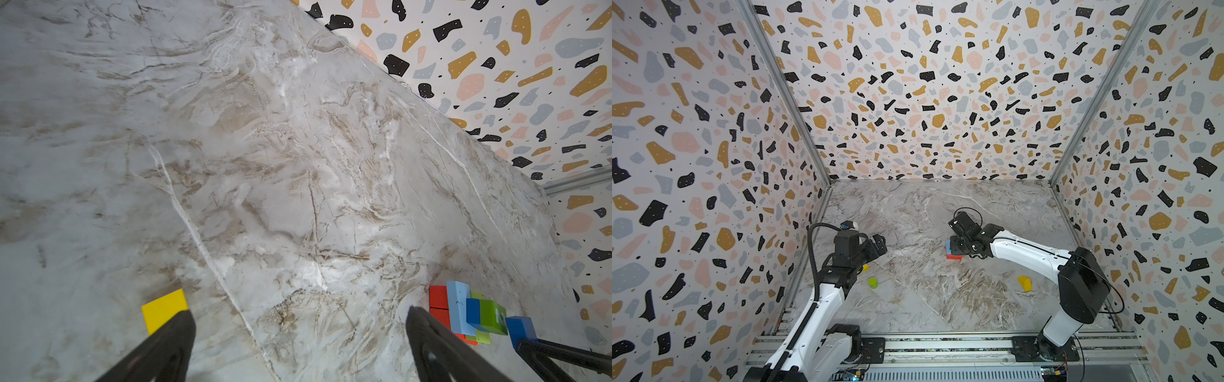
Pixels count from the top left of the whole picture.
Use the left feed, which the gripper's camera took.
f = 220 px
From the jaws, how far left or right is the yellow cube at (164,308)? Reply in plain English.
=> The left/right gap between the gripper fingers and the yellow cube at (164,308) measures 11.1 centimeters to the left.
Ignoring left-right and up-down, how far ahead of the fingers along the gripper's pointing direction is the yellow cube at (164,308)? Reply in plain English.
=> Along the tool axis, the yellow cube at (164,308) sits beyond the tool tip by 6.1 centimeters.
